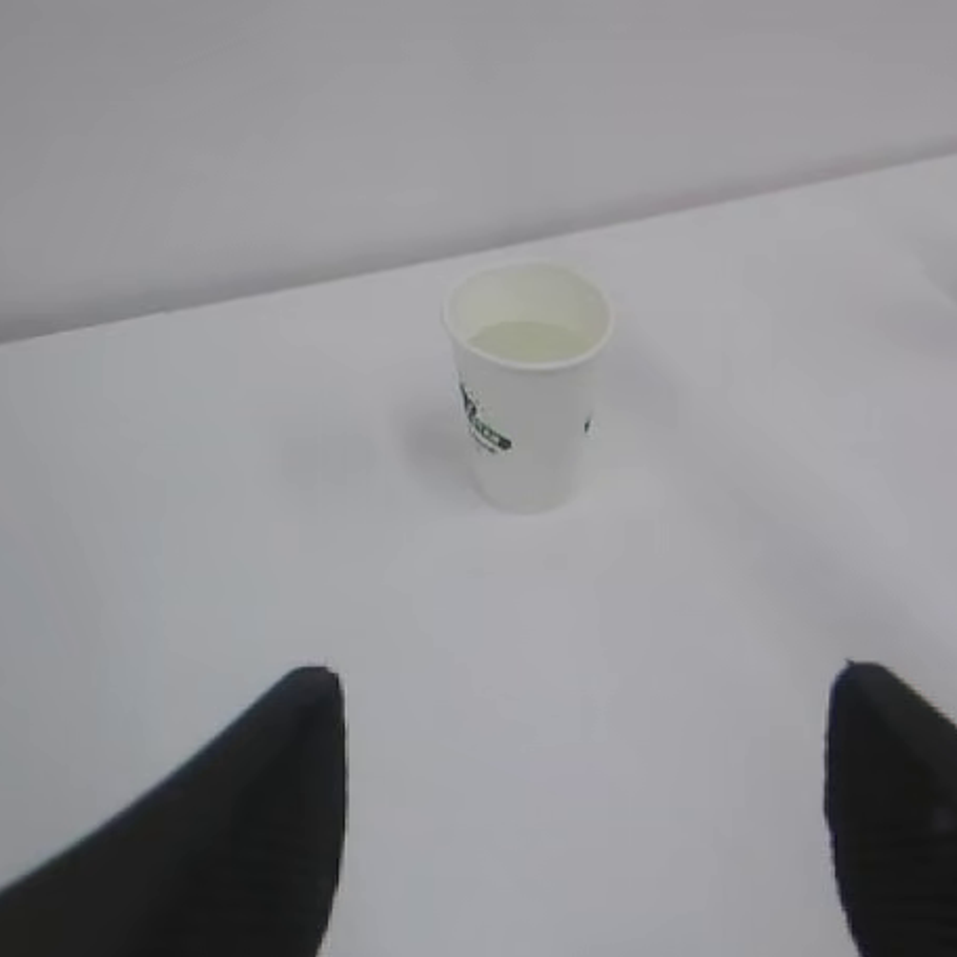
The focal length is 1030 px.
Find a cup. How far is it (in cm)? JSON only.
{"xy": [528, 324], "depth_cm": 54.4}
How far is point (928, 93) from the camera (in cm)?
83.6
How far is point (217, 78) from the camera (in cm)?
60.8
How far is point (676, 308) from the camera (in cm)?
69.6
